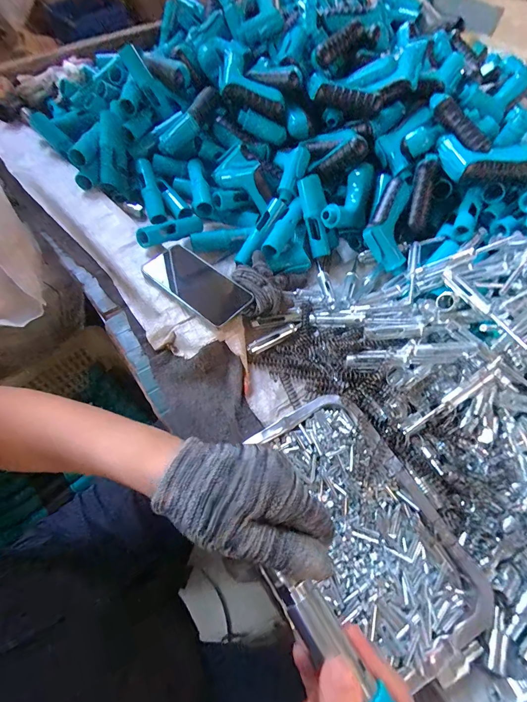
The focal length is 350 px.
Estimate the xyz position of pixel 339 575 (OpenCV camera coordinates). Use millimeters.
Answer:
(74, 218, 338)

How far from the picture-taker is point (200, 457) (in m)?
0.238

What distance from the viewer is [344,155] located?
1.809 feet

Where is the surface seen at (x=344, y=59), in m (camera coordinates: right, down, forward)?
(0.138, -0.495, 0.591)

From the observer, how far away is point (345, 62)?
596 mm

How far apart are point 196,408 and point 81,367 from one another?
56.0cm

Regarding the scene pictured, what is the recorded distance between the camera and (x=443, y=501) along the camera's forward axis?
0.367 m

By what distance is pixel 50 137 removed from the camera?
64.1cm

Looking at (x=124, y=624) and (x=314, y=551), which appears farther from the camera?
(x=124, y=624)

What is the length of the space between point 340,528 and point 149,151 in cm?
65.3

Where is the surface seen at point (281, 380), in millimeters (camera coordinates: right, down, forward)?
(24, 40, 470)

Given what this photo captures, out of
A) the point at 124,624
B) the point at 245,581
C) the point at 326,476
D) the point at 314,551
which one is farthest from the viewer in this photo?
the point at 245,581

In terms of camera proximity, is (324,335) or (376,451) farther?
(324,335)

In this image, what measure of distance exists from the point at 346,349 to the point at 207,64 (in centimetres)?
59.1

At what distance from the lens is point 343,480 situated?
1.244 feet

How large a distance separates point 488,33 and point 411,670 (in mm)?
1359

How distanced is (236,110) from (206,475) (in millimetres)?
637

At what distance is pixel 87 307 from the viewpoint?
84.2 cm

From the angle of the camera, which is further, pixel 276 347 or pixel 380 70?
pixel 380 70

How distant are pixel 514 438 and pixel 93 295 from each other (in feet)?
1.918

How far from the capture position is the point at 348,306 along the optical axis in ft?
1.623

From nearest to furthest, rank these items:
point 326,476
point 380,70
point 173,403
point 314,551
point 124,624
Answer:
1. point 314,551
2. point 326,476
3. point 173,403
4. point 124,624
5. point 380,70

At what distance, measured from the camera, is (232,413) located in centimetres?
44.4
